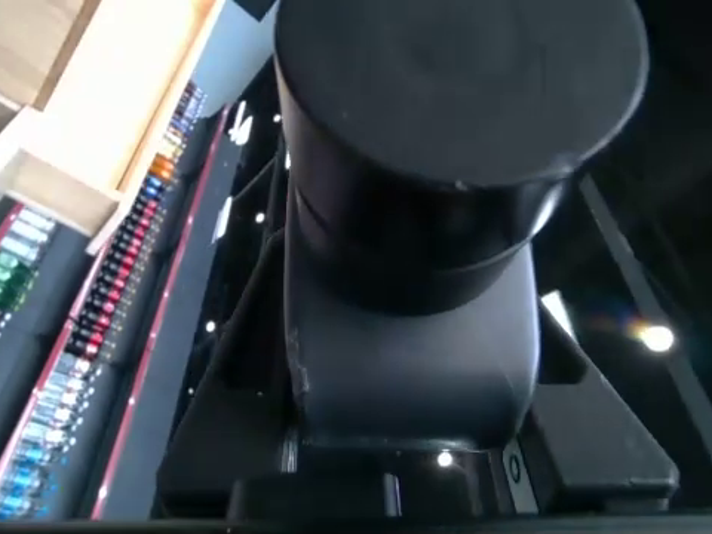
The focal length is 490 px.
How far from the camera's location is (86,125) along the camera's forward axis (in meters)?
0.890

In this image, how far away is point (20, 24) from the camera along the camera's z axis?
617mm

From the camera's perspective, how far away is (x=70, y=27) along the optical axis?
623 millimetres

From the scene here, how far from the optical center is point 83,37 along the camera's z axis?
0.640 m

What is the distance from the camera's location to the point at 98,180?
0.826m

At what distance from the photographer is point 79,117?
0.888 metres

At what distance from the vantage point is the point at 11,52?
0.641 meters

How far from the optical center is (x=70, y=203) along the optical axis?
0.821m
